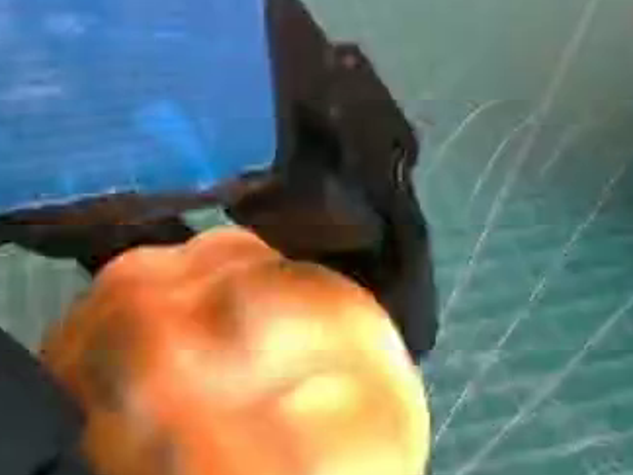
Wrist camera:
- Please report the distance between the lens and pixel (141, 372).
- 105 millimetres
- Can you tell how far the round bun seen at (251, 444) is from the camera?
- 102 millimetres
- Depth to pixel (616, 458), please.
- 182 millimetres
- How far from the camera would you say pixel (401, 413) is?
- 112 millimetres
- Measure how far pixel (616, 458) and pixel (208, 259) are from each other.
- 118 millimetres
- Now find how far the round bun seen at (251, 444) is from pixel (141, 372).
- 18 millimetres
